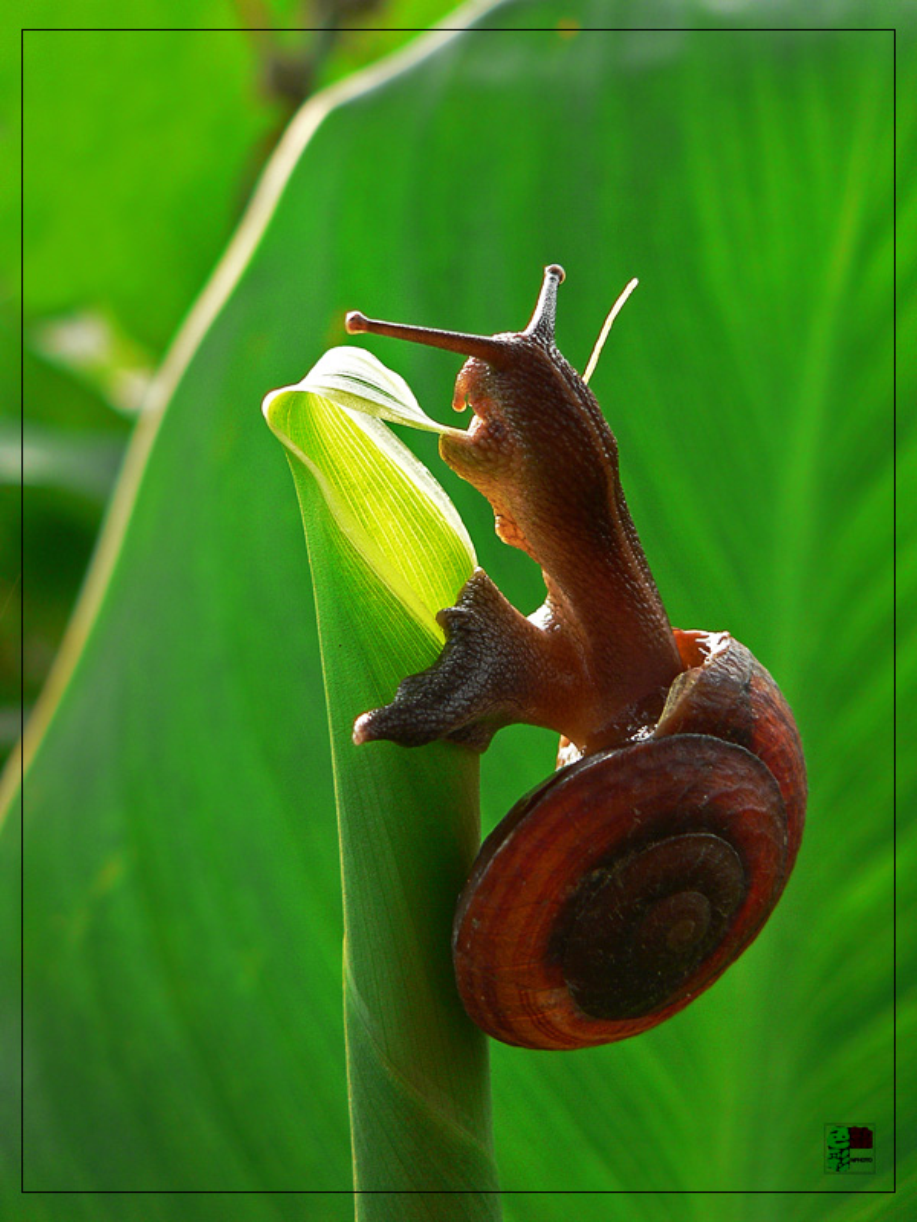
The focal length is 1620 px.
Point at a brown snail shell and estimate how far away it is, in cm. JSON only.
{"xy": [636, 863], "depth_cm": 11.1}
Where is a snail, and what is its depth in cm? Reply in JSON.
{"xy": [622, 717], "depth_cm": 12.1}
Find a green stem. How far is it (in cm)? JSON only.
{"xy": [401, 918], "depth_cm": 11.5}
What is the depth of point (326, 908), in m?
0.170
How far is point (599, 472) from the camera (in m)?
0.117
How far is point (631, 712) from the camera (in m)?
0.121
